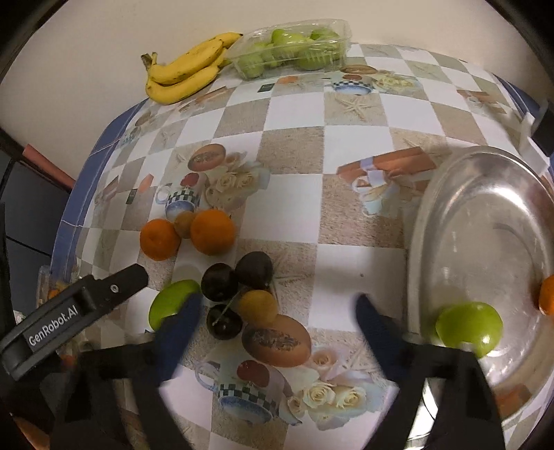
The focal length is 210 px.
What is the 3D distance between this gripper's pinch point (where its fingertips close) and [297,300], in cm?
2.3

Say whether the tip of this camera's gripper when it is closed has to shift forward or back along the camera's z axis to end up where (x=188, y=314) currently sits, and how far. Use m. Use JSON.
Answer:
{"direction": "back", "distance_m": 0.041}

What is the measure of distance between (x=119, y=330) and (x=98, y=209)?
0.759ft

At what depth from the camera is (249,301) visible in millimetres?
133

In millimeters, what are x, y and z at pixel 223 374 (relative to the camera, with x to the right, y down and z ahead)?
(-42, 109, 140)

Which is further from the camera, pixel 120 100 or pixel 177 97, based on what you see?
pixel 120 100

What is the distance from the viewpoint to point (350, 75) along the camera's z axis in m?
0.205

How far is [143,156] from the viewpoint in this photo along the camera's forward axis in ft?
0.898

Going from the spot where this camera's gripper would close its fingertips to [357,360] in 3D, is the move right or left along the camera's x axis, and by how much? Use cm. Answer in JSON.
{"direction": "right", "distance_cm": 5.4}

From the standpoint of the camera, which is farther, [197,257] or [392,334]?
[197,257]

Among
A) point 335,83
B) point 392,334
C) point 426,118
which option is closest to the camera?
point 392,334

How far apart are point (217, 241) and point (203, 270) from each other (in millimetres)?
40

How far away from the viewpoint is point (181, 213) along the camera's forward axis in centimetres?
17.8

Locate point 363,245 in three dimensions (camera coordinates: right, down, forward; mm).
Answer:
(63, 6, 144)

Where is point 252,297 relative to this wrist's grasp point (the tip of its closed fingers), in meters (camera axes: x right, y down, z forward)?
(-0.016, 0.002, 0.005)

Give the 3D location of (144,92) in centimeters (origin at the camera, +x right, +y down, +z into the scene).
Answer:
(-35.3, -39.0, 38.7)

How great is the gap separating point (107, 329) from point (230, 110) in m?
0.332

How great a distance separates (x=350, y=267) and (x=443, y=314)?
0.249ft

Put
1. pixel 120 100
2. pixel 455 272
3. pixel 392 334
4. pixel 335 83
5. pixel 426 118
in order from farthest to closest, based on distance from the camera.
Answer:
pixel 120 100 → pixel 335 83 → pixel 426 118 → pixel 455 272 → pixel 392 334

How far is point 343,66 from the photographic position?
0.218 metres

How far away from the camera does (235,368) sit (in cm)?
14.0

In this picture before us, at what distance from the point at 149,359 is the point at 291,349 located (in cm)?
10.1

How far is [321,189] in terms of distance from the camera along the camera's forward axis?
0.547ft

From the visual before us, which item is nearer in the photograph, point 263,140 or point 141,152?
point 263,140

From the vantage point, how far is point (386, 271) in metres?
0.134

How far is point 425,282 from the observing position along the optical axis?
0.112 m

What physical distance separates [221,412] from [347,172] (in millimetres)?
229
